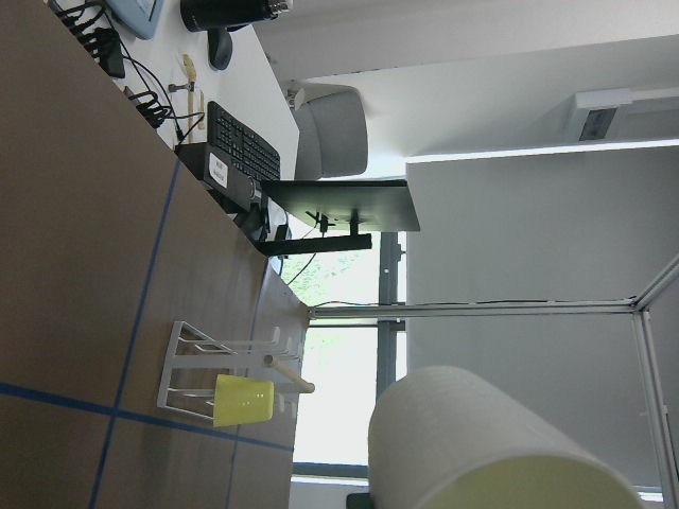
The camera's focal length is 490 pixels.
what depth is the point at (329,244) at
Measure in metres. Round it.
1.3 metres

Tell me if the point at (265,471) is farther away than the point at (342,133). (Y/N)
N

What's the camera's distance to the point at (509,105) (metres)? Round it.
2.5 metres

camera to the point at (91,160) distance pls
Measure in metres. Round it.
0.6 metres

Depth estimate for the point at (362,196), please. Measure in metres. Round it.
1.1 metres

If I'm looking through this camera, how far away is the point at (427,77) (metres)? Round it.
2.3 metres

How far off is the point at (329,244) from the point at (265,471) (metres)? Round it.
0.6 metres

